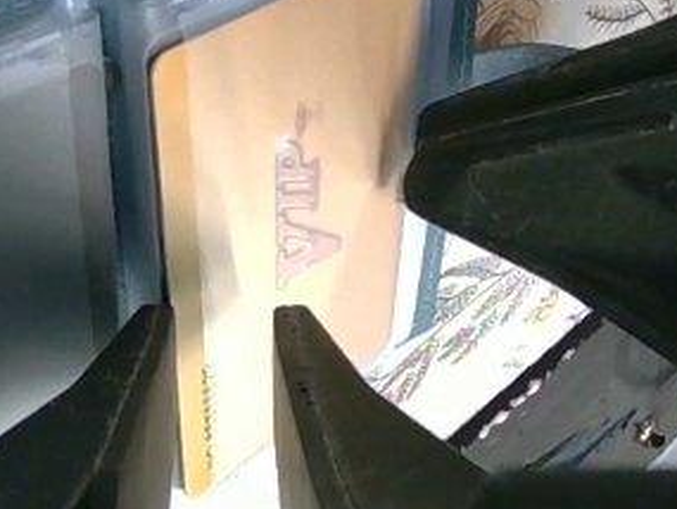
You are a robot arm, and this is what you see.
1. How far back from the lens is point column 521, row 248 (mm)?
Approximately 170mm.
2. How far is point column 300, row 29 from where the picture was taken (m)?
Approximately 0.14m.
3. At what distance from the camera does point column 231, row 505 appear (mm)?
Approximately 214mm.
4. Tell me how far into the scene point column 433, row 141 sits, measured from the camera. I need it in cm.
Approximately 17cm.
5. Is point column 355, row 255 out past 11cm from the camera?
Yes.
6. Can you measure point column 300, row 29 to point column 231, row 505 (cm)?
Approximately 11cm.
